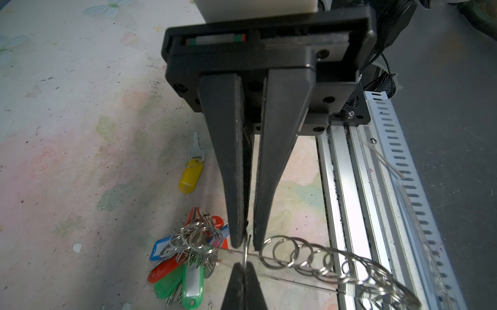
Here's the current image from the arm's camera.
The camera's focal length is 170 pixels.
Approaching the aluminium rail at pixel 350,187 to sweep it apart from the yellow tag at pixel 191,175: come at it from the right or left, in camera terms?
left
If the photo were cut vertically halfway between the aluminium rail at pixel 350,187 and the yellow tag at pixel 191,175, would the aluminium rail at pixel 350,187 be on the left or right piece?
right
